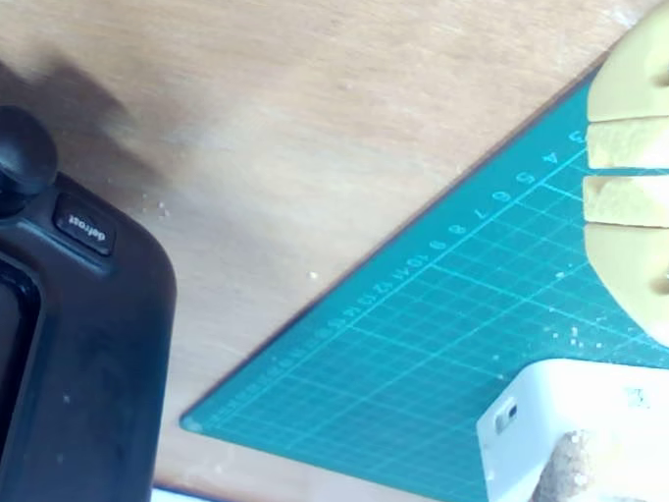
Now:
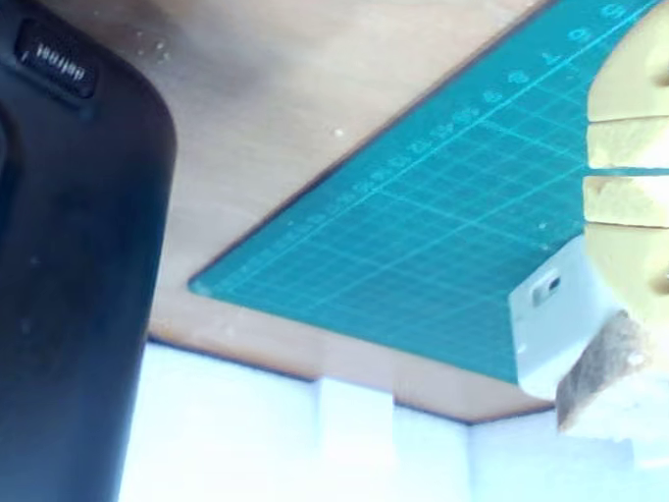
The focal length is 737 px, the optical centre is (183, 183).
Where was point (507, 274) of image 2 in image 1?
[472, 403]
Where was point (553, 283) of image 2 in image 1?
[512, 410]
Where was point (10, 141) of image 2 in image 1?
[48, 296]
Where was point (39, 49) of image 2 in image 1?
[71, 218]
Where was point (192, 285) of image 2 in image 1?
[184, 421]
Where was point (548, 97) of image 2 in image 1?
[483, 246]
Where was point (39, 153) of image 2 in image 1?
[72, 304]
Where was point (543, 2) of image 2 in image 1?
[471, 171]
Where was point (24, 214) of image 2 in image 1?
[61, 356]
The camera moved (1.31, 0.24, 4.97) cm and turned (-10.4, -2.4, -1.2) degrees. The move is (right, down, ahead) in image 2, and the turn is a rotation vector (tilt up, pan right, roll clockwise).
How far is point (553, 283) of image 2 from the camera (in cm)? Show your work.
Same point in image 1: (512, 410)
Lens distortion: small
Without the rotation = (512, 410) rotated by (10.4, 2.4, 1.2) degrees = (533, 280)
Parallax in x = 533 - 553 = -20 px
Pixels from centre = 533 - 183 = 350 px
Depth = (focal length * move right - pixels from centre * move ahead) / parallax = (737 * 1.31 - 350 * 4.97) / (-20) = (965.47 - 1739.5) / (-20) = -774.03 / (-20) = 38.7 cm
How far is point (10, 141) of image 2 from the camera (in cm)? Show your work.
Same point in image 1: (48, 296)
Lens distortion: small
Without the rotation = (48, 296) rotated by (10.4, 2.4, 1.2) degrees = (80, 159)
Parallax in x = 80 - 10 = 70 px
Pixels from centre = 80 - 183 = -103 px
Depth = (focal length * move right - pixels from centre * move ahead) / parallax = (737 * 1.31 - (-103) * 4.97) / 70 = (965.47 - (-511.91)) / 70 = 1477.38 / 70 = 21.1 cm
